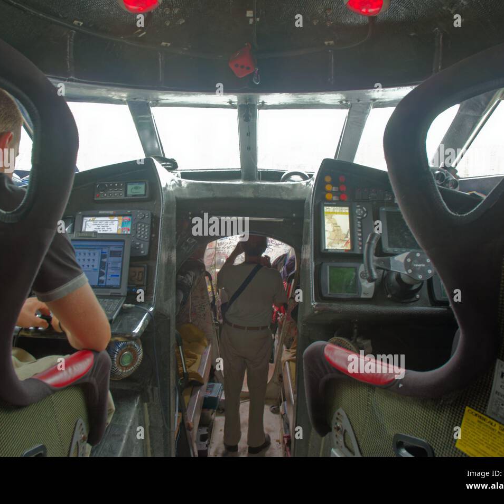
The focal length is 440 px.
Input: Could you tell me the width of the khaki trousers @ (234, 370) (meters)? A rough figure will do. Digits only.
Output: 0.3
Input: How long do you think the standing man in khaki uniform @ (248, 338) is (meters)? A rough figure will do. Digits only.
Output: 1.7
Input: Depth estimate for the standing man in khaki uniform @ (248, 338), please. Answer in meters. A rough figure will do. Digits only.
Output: 3.3
